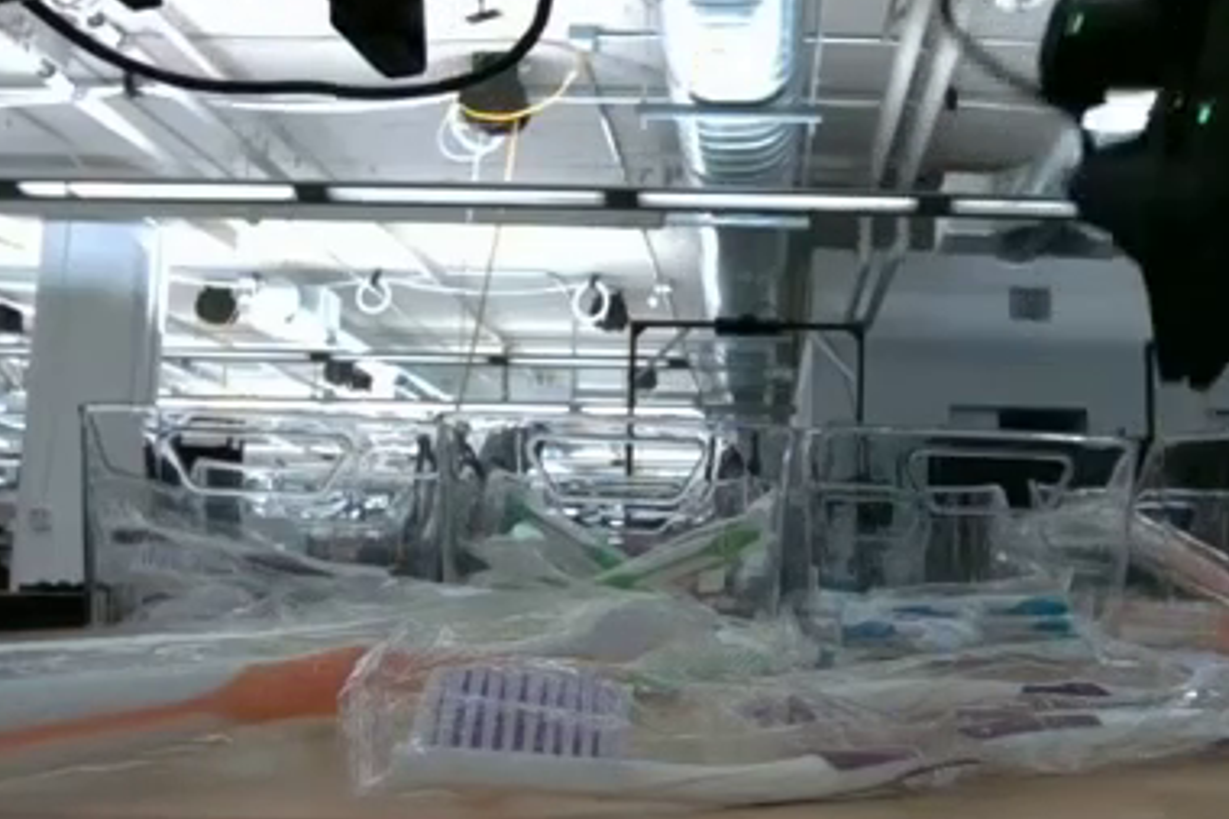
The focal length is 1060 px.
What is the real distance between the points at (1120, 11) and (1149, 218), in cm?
12.1
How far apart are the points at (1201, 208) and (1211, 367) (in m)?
0.103
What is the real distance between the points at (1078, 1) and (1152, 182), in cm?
15.9
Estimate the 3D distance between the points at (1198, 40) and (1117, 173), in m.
0.110
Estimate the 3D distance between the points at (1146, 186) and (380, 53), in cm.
33.0
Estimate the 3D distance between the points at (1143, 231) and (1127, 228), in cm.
8.3
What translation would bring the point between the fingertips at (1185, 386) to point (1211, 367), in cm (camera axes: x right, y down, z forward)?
1.4, -1.0, 0.1
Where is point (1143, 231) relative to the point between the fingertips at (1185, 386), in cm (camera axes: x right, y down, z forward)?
-3.2, -7.6, -2.6
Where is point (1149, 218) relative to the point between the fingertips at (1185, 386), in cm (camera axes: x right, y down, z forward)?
-3.1, -8.2, -3.1
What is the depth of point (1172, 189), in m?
0.476
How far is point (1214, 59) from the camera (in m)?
0.530
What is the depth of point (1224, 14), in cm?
52.9
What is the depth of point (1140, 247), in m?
0.535
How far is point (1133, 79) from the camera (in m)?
0.567
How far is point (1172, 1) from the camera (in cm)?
55.5
